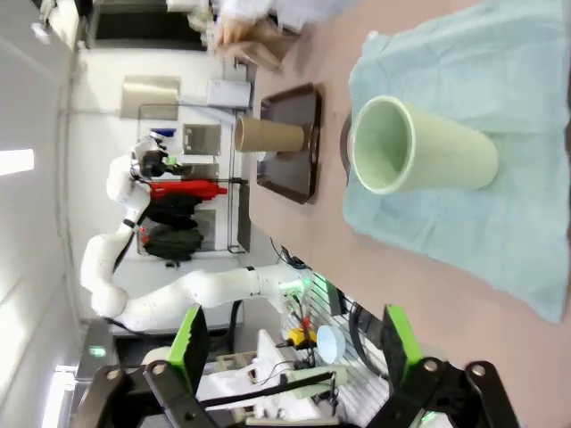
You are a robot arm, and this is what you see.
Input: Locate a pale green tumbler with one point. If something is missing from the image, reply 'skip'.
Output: (425, 159)
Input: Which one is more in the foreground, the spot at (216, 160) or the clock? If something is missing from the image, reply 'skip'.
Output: skip
